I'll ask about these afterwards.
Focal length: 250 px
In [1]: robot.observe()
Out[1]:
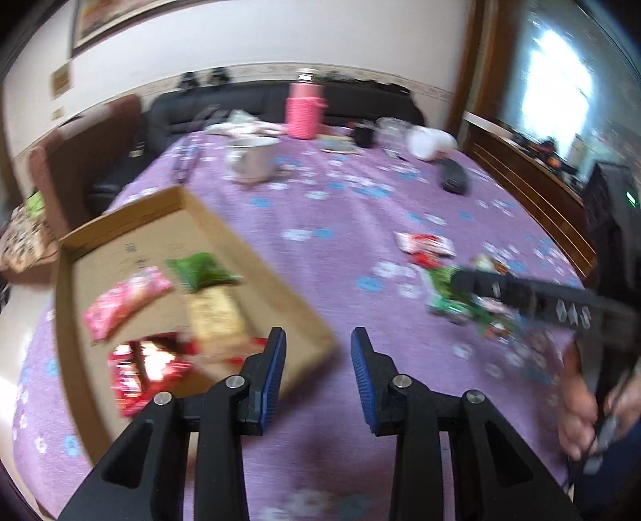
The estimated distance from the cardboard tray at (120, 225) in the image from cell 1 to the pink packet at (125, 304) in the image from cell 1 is fifteen centimetres.
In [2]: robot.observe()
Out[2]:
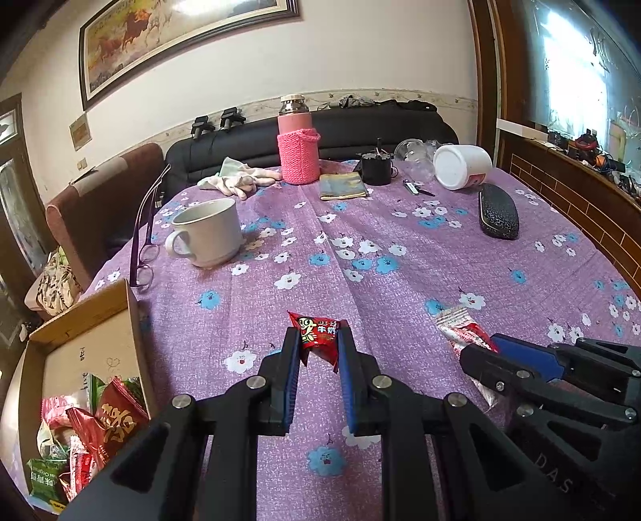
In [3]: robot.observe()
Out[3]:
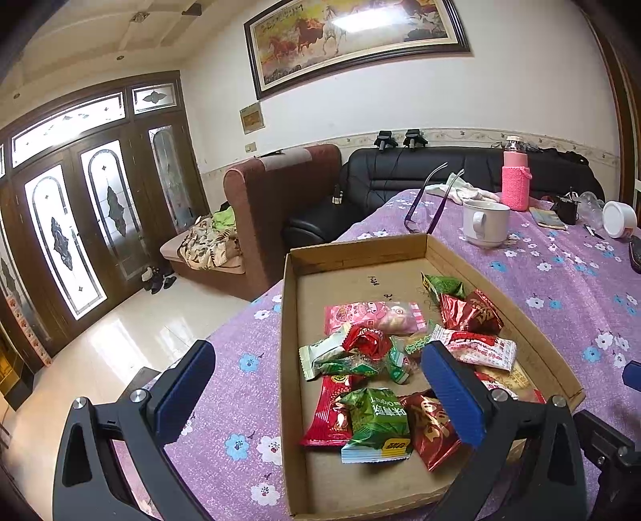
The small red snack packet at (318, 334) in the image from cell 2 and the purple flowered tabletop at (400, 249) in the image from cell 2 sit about nineteen centimetres from each other.
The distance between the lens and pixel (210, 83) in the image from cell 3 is two hundred seven centimetres.
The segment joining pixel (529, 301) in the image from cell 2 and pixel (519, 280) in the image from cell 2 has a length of three centimetres.
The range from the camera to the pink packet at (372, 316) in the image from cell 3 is twenty-two centimetres.
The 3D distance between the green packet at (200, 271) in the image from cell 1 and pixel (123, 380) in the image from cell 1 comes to eleven centimetres.
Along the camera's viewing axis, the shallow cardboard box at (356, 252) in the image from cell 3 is thirty-four centimetres out.
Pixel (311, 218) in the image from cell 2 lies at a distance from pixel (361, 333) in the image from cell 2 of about twenty-one centimetres.
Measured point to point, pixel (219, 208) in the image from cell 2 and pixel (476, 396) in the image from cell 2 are thirty-five centimetres apart.
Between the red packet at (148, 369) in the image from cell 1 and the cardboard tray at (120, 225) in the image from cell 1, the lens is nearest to the red packet.
